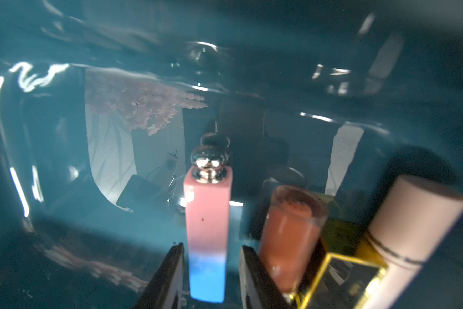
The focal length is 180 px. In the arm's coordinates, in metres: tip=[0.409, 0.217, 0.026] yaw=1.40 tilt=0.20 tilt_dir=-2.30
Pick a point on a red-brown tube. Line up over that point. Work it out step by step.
Red-brown tube: at (291, 233)
Spot straight below the gripper: (211, 253)
Offset right in the image ≈ 0.035 m
Offset up in the image ≈ 0.025 m
Image right, in the arm's axes = (cos(yaw), sin(yaw)) = (cos(1.40), sin(1.40)) = (0.170, 0.985)
Image up, in the arm's axes = (-sin(yaw), cos(yaw)) = (-0.985, 0.170)
Move = offset right * image right + offset up * image up = 0.035 * (0.170, 0.985) + 0.025 * (-0.985, 0.170) = (-0.019, 0.039) m
Goal = tip + move = (0.409, 0.217) + (-0.019, 0.039) = (0.390, 0.256) m
Length of the move = sqrt((-0.019)^2 + 0.039^2) = 0.043 m
Lined up before moving (within 0.02 m)? 0.043 >= 0.02, so no
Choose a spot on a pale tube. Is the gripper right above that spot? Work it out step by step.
Pale tube: at (411, 225)
Spot straight below the gripper: (211, 253)
Offset right in the image ≈ 0.077 m
Offset up in the image ≈ 0.034 m
Image right, in the arm's axes = (cos(yaw), sin(yaw)) = (cos(1.40), sin(1.40)) = (0.170, 0.985)
Image up, in the arm's axes = (-sin(yaw), cos(yaw)) = (-0.985, 0.170)
Move = offset right * image right + offset up * image up = 0.077 * (0.170, 0.985) + 0.034 * (-0.985, 0.170) = (-0.020, 0.082) m
Goal = tip + move = (0.409, 0.217) + (-0.020, 0.082) = (0.389, 0.299) m
Length of the move = sqrt((-0.020)^2 + 0.082^2) = 0.084 m
Lined up (within 0.02 m)? 0.084 >= 0.02, so no
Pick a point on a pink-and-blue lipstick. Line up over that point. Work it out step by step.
Pink-and-blue lipstick: at (207, 228)
Spot straight below the gripper: (211, 253)
Offset right in the image ≈ 0.000 m
Offset up in the image ≈ 0.023 m
Image right, in the arm's axes = (cos(yaw), sin(yaw)) = (cos(1.40), sin(1.40)) = (0.170, 0.985)
Image up, in the arm's axes = (-sin(yaw), cos(yaw)) = (-0.985, 0.170)
Move = offset right * image right + offset up * image up = 0.000 * (0.170, 0.985) + 0.023 * (-0.985, 0.170) = (-0.023, 0.004) m
Goal = tip + move = (0.409, 0.217) + (-0.023, 0.004) = (0.386, 0.221) m
Length of the move = sqrt((-0.023)^2 + 0.004^2) = 0.023 m
Lined up before moving (within 0.02 m)? 0.023 >= 0.02, so no
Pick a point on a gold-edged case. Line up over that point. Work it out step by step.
Gold-edged case: at (346, 271)
Spot straight below the gripper: (211, 253)
Offset right in the image ≈ 0.059 m
Offset up in the image ≈ 0.012 m, ignoring height (the point only appears below the landing spot because of the viewpoint)
Image right, in the arm's axes = (cos(yaw), sin(yaw)) = (cos(1.40), sin(1.40)) = (0.170, 0.985)
Image up, in the arm's axes = (-sin(yaw), cos(yaw)) = (-0.985, 0.170)
Move = offset right * image right + offset up * image up = 0.059 * (0.170, 0.985) + 0.012 * (-0.985, 0.170) = (-0.002, 0.060) m
Goal = tip + move = (0.409, 0.217) + (-0.002, 0.060) = (0.407, 0.277) m
Length of the move = sqrt((-0.002)^2 + 0.060^2) = 0.060 m
Lined up before moving (within 0.02 m)? 0.060 >= 0.02, so no
